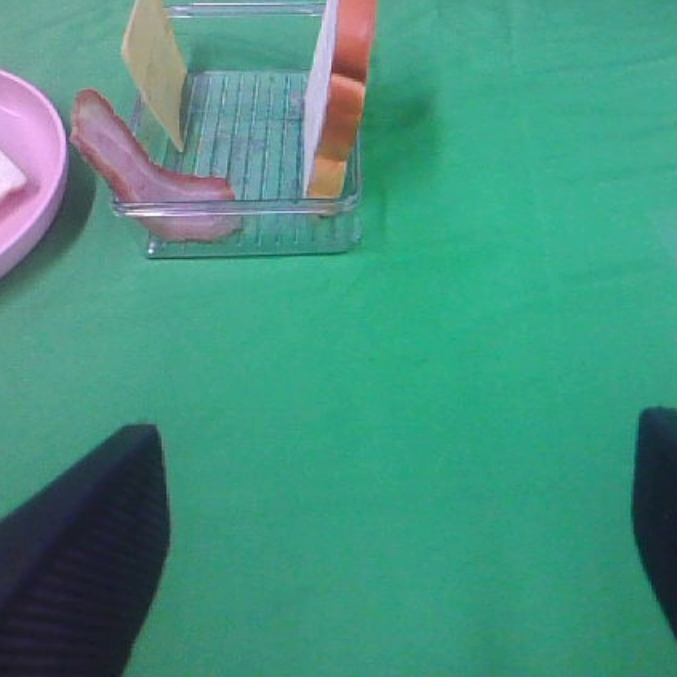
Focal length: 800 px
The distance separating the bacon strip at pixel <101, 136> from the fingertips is thirty-five centimetres.
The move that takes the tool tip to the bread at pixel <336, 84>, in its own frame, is two centimetres left, one centimetre up and thirty-two centimetres forward.
